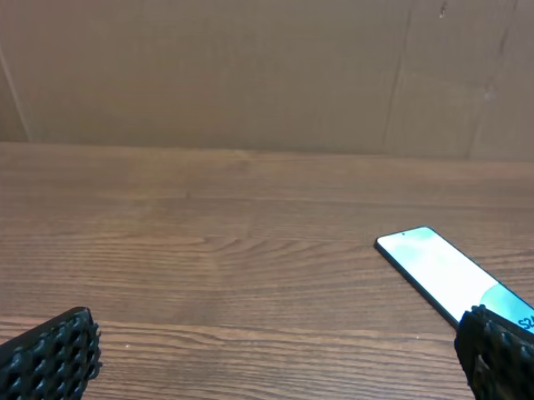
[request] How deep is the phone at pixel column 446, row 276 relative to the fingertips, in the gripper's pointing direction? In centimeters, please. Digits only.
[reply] 20.8
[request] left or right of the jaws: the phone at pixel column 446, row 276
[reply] right
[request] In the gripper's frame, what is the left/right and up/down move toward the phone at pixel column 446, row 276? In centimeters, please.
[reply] right 16.9; down 14.5
